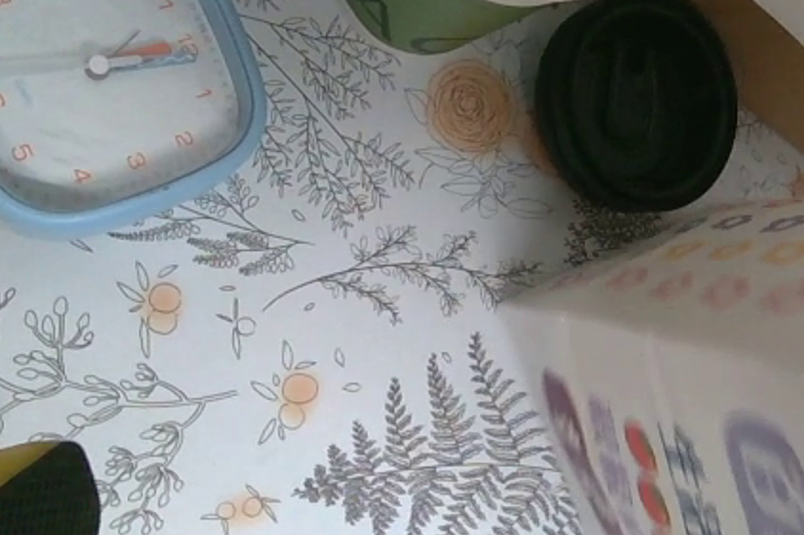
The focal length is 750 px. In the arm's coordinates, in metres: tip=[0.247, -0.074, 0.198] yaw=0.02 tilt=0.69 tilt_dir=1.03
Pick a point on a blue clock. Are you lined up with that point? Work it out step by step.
Blue clock: at (84, 75)
Spot straight below the gripper: (245, 356)
Error right in the image ≈ -0.054 m
Error up in the image ≈ 0.088 m
Image right, in the arm's axes = (cos(yaw), sin(yaw)) = (cos(0.02), sin(0.02)) = (1.000, 0.020)
Image up, in the arm's axes = (-sin(yaw), cos(yaw)) = (-0.020, 1.000)
Move = error right × image right + error up × image up = -0.054 × (1.000, 0.020) + 0.088 × (-0.020, 1.000) = (-0.056, 0.087) m
New position = tip + move = (0.247, -0.074) + (-0.056, 0.087) = (0.191, 0.013) m
Distance to move = √((-0.056)² + 0.087²) = 0.103 m
Lined up (within 0.02 m)? 0.103 ≥ 0.02, so no
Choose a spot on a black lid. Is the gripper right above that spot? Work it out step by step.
Black lid: at (635, 80)
Spot straight below the gripper: (245, 356)
Error right in the image ≈ 0.151 m
Error up in the image ≈ 0.106 m
Image right, in the arm's axes = (cos(yaw), sin(yaw)) = (cos(0.02), sin(0.02)) = (1.000, 0.020)
Image up, in the arm's axes = (-sin(yaw), cos(yaw)) = (-0.020, 1.000)
Move = error right × image right + error up × image up = 0.151 × (1.000, 0.020) + 0.106 × (-0.020, 1.000) = (0.149, 0.109) m
New position = tip + move = (0.247, -0.074) + (0.149, 0.109) = (0.396, 0.035) m
Distance to move = √(0.149² + 0.109²) = 0.185 m
Lined up (within 0.02 m)? 0.185 ≥ 0.02, so no
